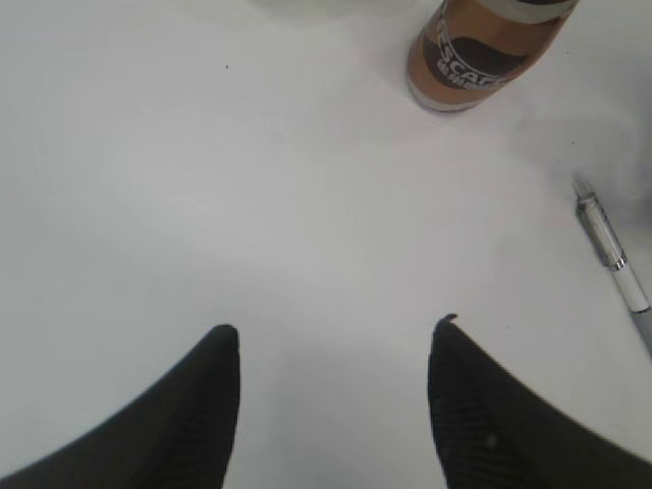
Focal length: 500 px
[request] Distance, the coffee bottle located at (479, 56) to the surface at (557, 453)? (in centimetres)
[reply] About 22.0 cm
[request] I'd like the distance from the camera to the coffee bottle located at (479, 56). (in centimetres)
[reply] About 25.0 cm
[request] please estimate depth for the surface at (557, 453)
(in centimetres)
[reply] About 6.9 cm
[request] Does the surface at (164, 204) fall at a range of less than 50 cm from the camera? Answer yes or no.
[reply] Yes
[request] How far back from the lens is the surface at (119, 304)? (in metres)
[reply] About 0.292 m
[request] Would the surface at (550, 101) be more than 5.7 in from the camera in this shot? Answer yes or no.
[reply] Yes
